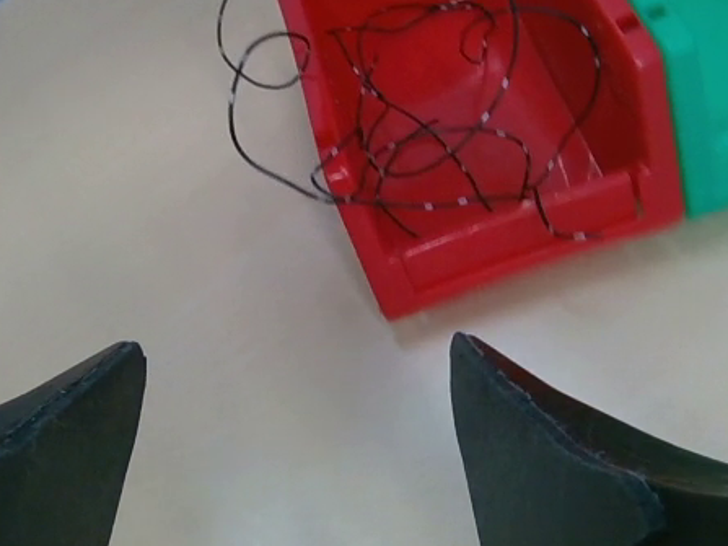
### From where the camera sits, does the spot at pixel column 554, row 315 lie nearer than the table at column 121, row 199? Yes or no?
Yes.

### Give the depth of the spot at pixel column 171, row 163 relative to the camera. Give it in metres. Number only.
0.357

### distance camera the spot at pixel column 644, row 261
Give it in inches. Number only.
10.8

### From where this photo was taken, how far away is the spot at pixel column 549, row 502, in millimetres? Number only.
87

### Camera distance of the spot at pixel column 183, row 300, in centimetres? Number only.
32.1

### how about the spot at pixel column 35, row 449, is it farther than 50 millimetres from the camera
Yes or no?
Yes.

